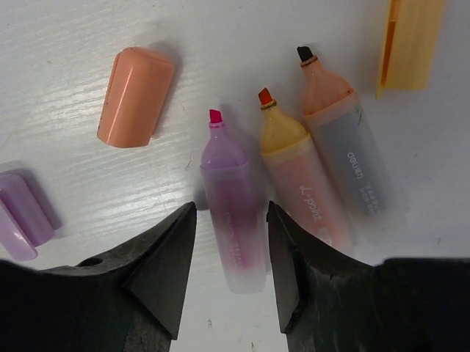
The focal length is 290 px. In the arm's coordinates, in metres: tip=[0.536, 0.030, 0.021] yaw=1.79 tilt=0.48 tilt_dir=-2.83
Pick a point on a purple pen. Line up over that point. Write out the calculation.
Purple pen: at (233, 209)
Where the gripper would land: (230, 210)
Offset right in the image ~ 0.003 m
Offset up in the image ~ 0.005 m
Image right, in the arm's axes = (cos(yaw), sin(yaw)) = (cos(1.79), sin(1.79)) = (-0.217, 0.976)
Image up, in the arm's axes = (-sin(yaw), cos(yaw)) = (-0.976, -0.217)
Move = offset right * image right + offset up * image up = 0.003 * (-0.217, 0.976) + 0.005 * (-0.976, -0.217) = (-0.006, 0.002) m
Target = tip + move = (0.536, 0.030) + (-0.006, 0.002) = (0.530, 0.032) m
Distance to move = sqrt((-0.006)**2 + 0.002**2) = 0.006 m
Lined up before the move (within 0.02 m)? 0.006 < 0.02, so yes
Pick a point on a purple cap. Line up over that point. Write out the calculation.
Purple cap: at (26, 229)
Where the gripper would land: (230, 210)
Offset right in the image ~ -0.104 m
Offset up in the image ~ -0.009 m
Image right, in the arm's axes = (cos(yaw), sin(yaw)) = (cos(1.79), sin(1.79)) = (-0.217, 0.976)
Image up, in the arm's axes = (-sin(yaw), cos(yaw)) = (-0.976, -0.217)
Move = offset right * image right + offset up * image up = -0.104 * (-0.217, 0.976) + (-0.009) * (-0.976, -0.217) = (0.031, -0.100) m
Target = tip + move = (0.536, 0.030) + (0.031, -0.100) = (0.567, -0.070) m
Distance to move = sqrt(0.031**2 + (-0.100)**2) = 0.105 m
Lined up before the move (within 0.02 m)? 0.105 >= 0.02, so no
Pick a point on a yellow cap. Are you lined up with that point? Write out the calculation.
Yellow cap: at (413, 20)
Where the gripper would land: (230, 210)
Offset right in the image ~ 0.067 m
Offset up in the image ~ 0.084 m
Image right, in the arm's axes = (cos(yaw), sin(yaw)) = (cos(1.79), sin(1.79)) = (-0.217, 0.976)
Image up, in the arm's axes = (-sin(yaw), cos(yaw)) = (-0.976, -0.217)
Move = offset right * image right + offset up * image up = 0.067 * (-0.217, 0.976) + 0.084 * (-0.976, -0.217) = (-0.097, 0.047) m
Target = tip + move = (0.536, 0.030) + (-0.097, 0.047) = (0.439, 0.077) m
Distance to move = sqrt((-0.097)**2 + 0.047**2) = 0.108 m
Lined up (within 0.02 m)? 0.108 >= 0.02, so no
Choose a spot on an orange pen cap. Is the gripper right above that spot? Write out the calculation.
Orange pen cap: at (142, 73)
Where the gripper would land: (230, 210)
Offset right in the image ~ -0.030 m
Offset up in the image ~ 0.067 m
Image right, in the arm's axes = (cos(yaw), sin(yaw)) = (cos(1.79), sin(1.79)) = (-0.217, 0.976)
Image up, in the arm's axes = (-sin(yaw), cos(yaw)) = (-0.976, -0.217)
Move = offset right * image right + offset up * image up = -0.030 * (-0.217, 0.976) + 0.067 * (-0.976, -0.217) = (-0.059, -0.044) m
Target = tip + move = (0.536, 0.030) + (-0.059, -0.044) = (0.477, -0.014) m
Distance to move = sqrt((-0.059)**2 + (-0.044)**2) = 0.074 m
Lined up (within 0.02 m)? 0.074 >= 0.02, so no
